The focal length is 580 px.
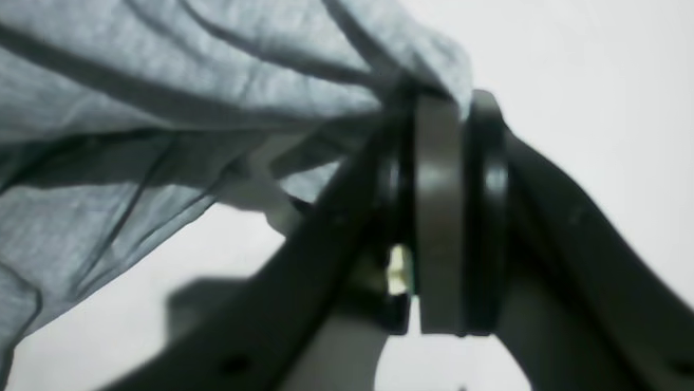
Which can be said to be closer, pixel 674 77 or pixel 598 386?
pixel 598 386

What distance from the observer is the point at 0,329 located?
0.651 ft

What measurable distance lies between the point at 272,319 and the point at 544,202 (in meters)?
0.04

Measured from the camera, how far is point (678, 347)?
57 mm

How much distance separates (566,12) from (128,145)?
9.32 inches

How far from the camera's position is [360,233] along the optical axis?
8.2 centimetres

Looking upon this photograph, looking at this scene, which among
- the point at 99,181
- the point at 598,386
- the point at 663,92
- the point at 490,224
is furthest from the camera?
the point at 663,92

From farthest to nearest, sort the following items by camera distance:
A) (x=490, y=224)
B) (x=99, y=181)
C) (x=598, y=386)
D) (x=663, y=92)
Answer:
(x=663, y=92)
(x=99, y=181)
(x=490, y=224)
(x=598, y=386)

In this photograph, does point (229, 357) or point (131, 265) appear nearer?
point (229, 357)

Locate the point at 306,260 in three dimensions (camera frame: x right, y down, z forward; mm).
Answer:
(-5, 8, 78)

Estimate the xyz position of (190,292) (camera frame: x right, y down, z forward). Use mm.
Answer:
(-53, 33, 219)

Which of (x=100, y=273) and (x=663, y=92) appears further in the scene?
(x=663, y=92)

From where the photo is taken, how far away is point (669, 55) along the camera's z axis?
0.34 meters

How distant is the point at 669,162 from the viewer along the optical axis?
34.0 centimetres

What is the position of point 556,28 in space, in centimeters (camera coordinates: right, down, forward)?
(11.7, -9.4, 30.5)

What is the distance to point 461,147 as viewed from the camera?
94 mm

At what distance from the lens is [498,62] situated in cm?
29.0

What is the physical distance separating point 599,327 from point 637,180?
0.31 m

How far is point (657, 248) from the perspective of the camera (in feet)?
1.11

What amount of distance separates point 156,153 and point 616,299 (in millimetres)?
171

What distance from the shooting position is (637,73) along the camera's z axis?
1.080 feet

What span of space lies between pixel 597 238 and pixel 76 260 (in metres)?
0.17

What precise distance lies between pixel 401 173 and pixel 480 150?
1.4 cm
